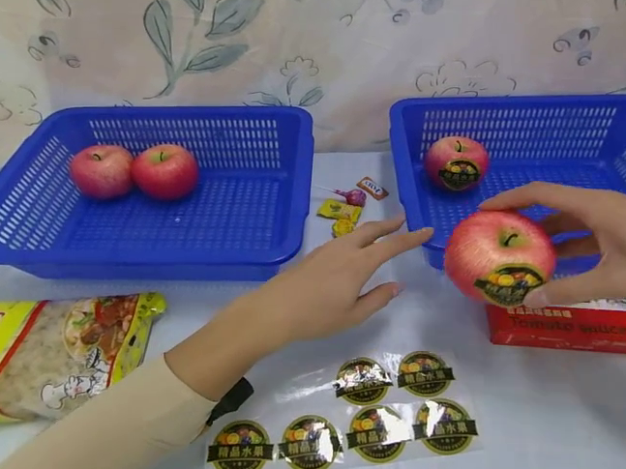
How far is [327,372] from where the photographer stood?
0.45 metres

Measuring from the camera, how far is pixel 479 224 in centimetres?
34.8

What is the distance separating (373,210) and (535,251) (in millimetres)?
280

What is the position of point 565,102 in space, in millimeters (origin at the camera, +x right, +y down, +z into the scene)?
(338, -196, 582)

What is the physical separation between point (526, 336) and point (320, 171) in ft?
1.15

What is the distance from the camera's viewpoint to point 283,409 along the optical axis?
433 mm

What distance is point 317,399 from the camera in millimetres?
440

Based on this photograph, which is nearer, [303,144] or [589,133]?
[303,144]

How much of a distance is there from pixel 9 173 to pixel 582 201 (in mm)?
572

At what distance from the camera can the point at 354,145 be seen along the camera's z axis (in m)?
0.66

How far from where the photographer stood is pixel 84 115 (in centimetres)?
60.2

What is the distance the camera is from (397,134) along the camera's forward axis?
1.752 ft

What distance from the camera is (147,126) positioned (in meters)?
0.61

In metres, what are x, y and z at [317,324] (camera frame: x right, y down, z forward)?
(0.004, 0.077, 0.363)

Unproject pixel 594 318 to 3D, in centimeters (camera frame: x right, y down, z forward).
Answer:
(27.4, 9.0, 44.4)

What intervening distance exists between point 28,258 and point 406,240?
43.3 cm

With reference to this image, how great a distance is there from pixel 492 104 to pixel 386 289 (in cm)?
35.1

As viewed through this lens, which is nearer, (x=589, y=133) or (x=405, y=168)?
(x=405, y=168)

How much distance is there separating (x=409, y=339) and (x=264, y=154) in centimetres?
33.0

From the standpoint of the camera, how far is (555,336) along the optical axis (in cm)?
44.5
